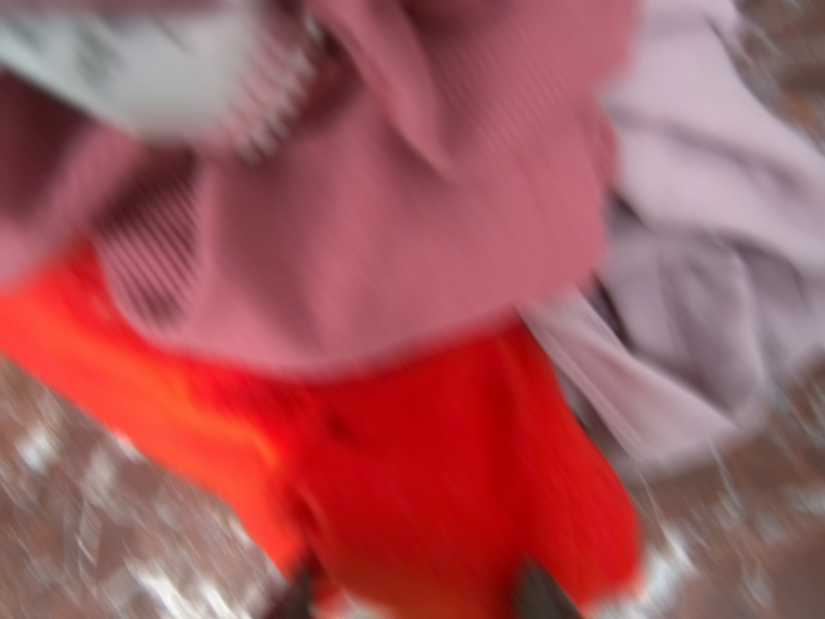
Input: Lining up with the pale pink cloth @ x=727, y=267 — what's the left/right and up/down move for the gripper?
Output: 4.1 inches to the right; 2.1 inches up
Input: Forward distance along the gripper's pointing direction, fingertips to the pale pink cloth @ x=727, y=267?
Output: Approx. 2.5 inches
